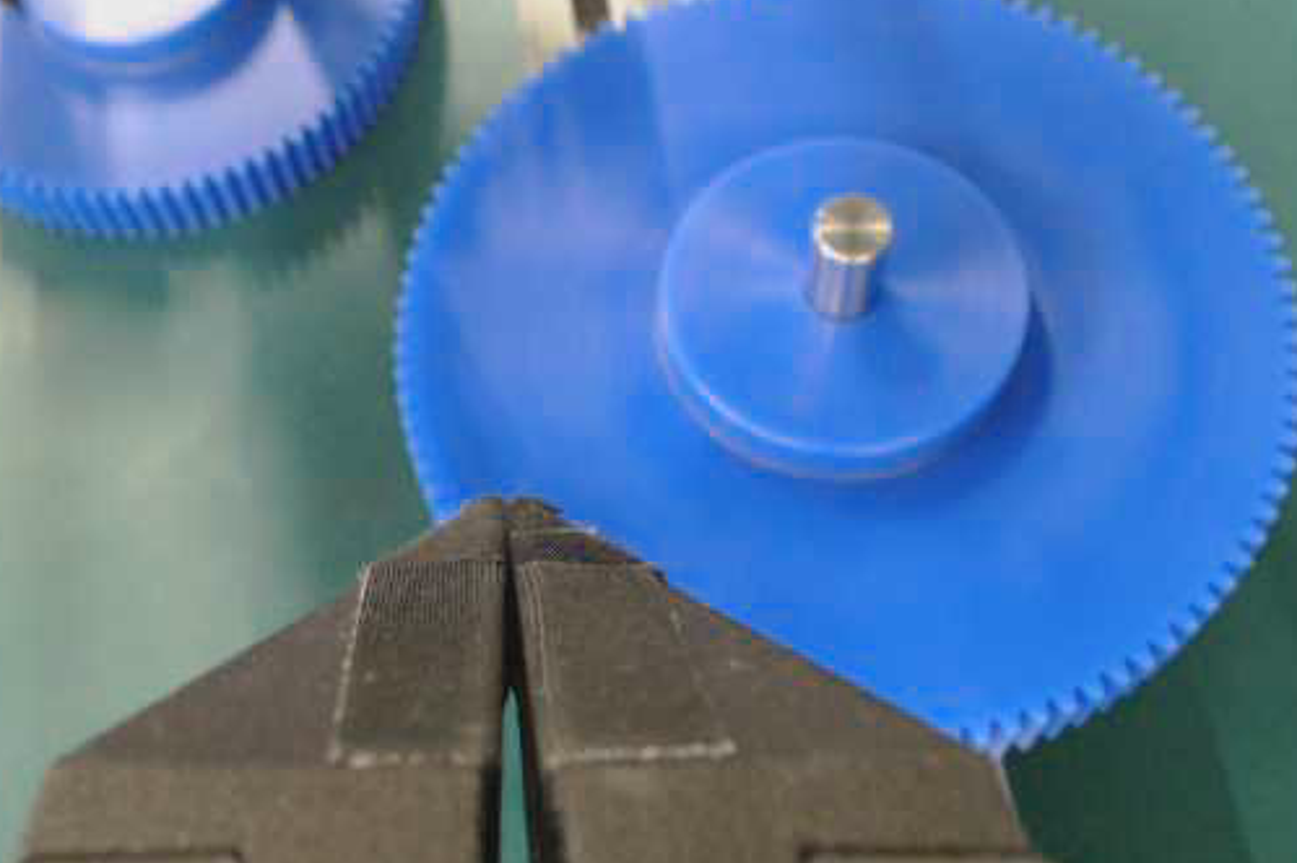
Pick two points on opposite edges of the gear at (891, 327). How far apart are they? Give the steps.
Physical span ≈ 14.3 cm
Endpoints: (469, 146), (1281, 494)
Apparent span = √((1281 - 469)² + (494 - 146)²) = 883 px
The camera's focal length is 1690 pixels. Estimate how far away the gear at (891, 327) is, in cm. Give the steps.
Distance = focal length · physical span / apparent span = 1690 · 14.3 / 883 = 27.4 cm
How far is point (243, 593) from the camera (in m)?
0.315
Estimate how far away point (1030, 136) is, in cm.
28.4
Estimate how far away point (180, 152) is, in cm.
33.8
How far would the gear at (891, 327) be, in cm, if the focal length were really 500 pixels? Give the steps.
Distance = focal length · physical span / apparent span = 500 · 14.3 / 883 = 8.1 cm
